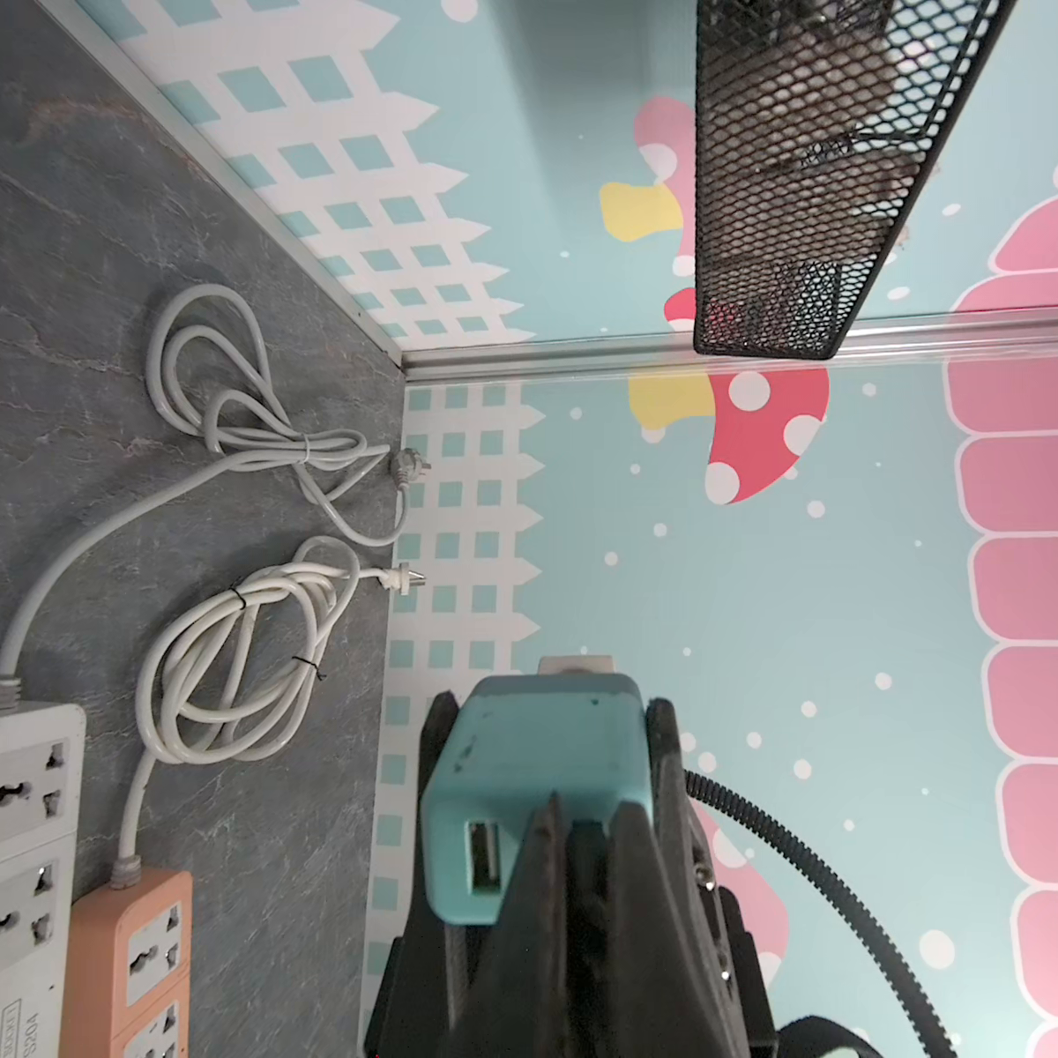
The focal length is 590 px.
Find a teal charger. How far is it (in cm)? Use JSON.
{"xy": [544, 736], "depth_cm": 11.6}
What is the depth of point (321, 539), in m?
0.508
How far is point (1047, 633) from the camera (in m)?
0.594
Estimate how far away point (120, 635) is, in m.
0.331
